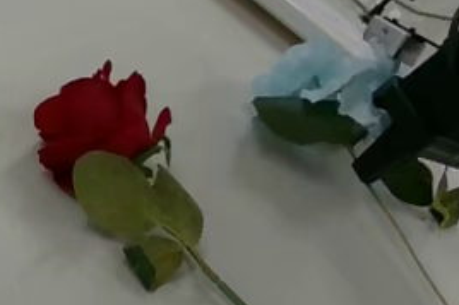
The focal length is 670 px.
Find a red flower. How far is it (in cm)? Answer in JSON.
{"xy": [81, 119], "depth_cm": 40.0}
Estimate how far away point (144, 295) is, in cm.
39.6
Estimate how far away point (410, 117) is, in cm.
51.2
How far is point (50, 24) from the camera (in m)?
0.542
